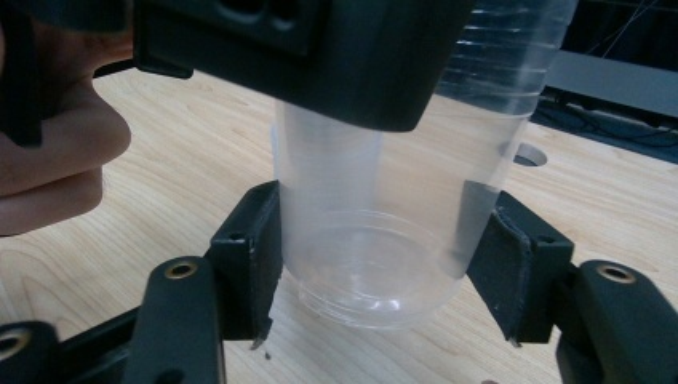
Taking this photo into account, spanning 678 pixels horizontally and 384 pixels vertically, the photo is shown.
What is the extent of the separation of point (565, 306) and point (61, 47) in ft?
0.54

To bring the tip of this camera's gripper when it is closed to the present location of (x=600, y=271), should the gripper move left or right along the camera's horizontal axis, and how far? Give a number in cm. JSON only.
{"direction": "right", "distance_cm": 4.2}

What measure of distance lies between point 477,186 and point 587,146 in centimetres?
41.4

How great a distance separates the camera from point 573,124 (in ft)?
5.63

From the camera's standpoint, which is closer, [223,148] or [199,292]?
[199,292]

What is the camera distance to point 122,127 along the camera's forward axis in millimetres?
120

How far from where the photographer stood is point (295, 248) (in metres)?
0.09

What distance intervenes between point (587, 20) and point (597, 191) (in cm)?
168.2

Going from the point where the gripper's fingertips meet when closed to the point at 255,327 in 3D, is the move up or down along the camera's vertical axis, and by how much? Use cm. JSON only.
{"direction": "down", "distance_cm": 2.3}

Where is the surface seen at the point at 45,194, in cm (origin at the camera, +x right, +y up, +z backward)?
(-9.4, -0.1, -11.1)

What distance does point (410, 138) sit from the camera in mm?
70

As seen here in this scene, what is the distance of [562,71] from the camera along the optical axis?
1421 millimetres

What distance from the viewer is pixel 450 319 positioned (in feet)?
0.73

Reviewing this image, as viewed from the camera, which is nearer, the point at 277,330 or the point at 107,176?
the point at 277,330

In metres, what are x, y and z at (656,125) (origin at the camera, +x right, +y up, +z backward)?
(1.537, 0.319, -1.669)

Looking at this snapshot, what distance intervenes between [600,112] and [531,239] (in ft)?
7.27

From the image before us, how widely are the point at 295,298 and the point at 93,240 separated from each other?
0.16 metres

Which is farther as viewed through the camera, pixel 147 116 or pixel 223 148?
pixel 147 116

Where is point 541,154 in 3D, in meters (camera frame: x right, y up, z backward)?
(0.226, 0.041, -0.386)

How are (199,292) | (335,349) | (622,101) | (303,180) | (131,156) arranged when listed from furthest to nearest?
(622,101), (131,156), (335,349), (303,180), (199,292)

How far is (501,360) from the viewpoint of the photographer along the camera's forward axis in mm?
202

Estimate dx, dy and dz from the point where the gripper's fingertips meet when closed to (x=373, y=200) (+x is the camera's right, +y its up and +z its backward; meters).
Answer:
(-0.001, 0.004, 0.032)

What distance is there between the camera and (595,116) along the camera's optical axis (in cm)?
178.8

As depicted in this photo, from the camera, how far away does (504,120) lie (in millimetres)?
69

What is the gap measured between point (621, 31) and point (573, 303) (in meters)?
1.99

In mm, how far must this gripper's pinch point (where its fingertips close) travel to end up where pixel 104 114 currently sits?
94

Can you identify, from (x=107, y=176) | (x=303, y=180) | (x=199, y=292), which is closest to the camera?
(x=199, y=292)
